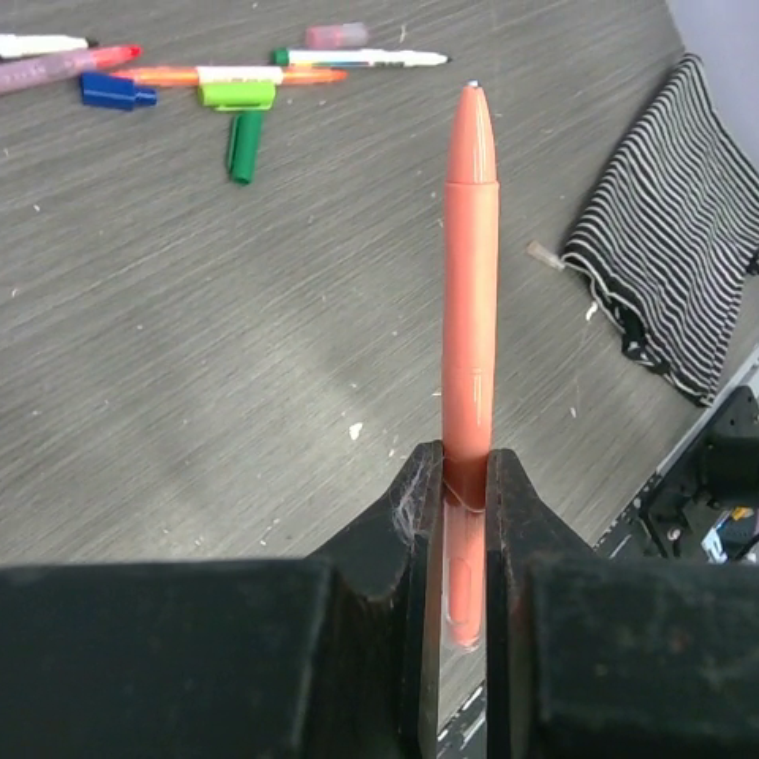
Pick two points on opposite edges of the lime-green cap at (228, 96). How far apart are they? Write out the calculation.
Real size ~ 4.0 cm
Opposite edges: (200, 96), (274, 96)
Size in the image = 274 - 200 = 74 px
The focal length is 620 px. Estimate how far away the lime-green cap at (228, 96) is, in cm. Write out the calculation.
Distance from the camera = focal length * real size / size in the image = 620 * 4.0 / 74 = 33.5 cm
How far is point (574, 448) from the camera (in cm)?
48.3
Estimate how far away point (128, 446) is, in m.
0.306
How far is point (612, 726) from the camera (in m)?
0.030
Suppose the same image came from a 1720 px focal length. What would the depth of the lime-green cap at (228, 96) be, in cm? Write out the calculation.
Distance from the camera = focal length * real size / size in the image = 1720 * 4.0 / 74 = 93.0 cm
